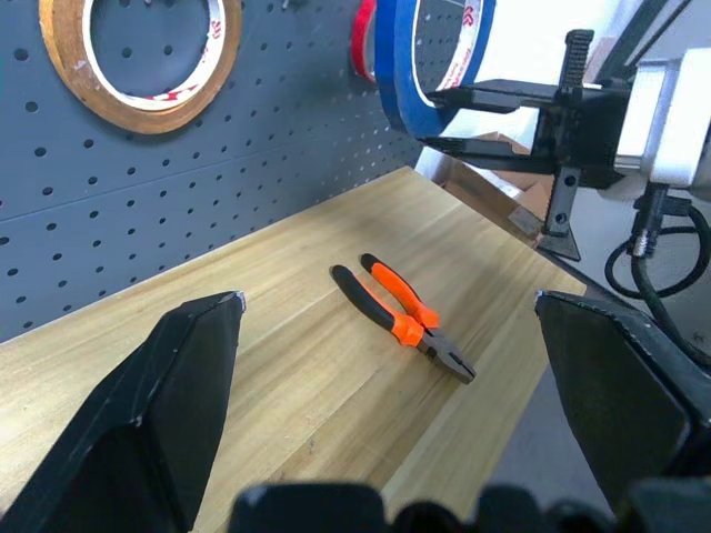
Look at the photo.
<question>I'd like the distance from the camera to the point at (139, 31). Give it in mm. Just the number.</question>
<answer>222</answer>
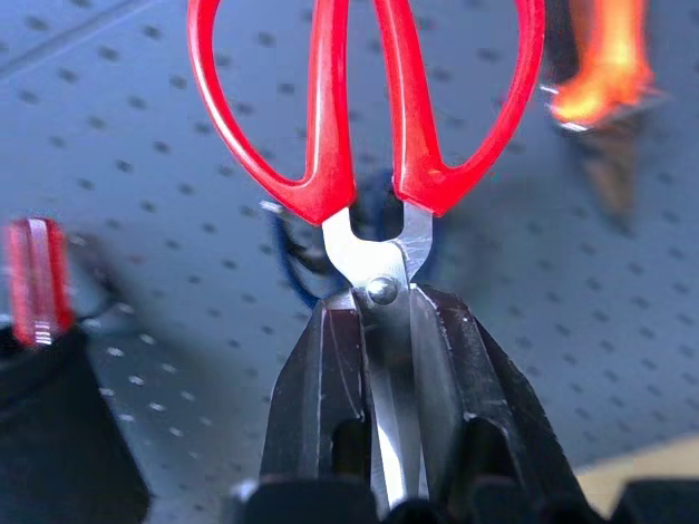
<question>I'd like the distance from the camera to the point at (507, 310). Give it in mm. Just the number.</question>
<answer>264</answer>
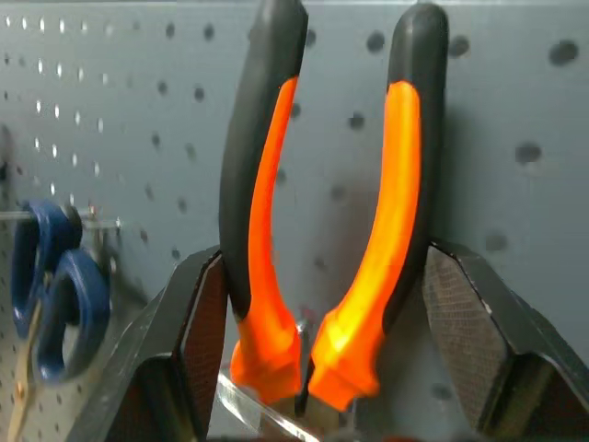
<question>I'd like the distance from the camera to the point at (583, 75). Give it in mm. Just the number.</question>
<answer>84</answer>
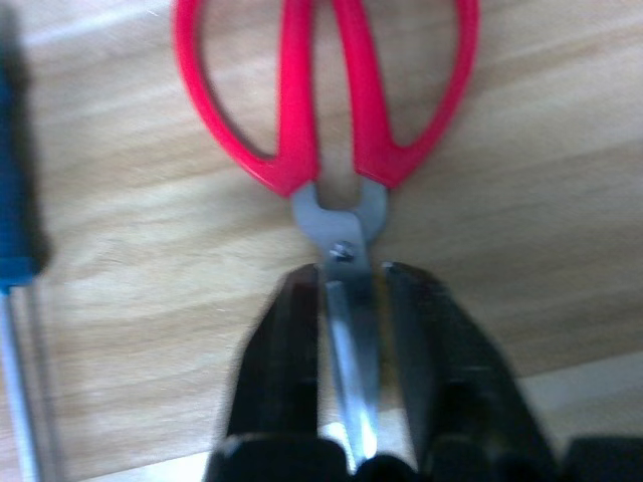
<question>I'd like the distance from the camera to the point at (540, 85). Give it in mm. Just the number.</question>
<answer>118</answer>
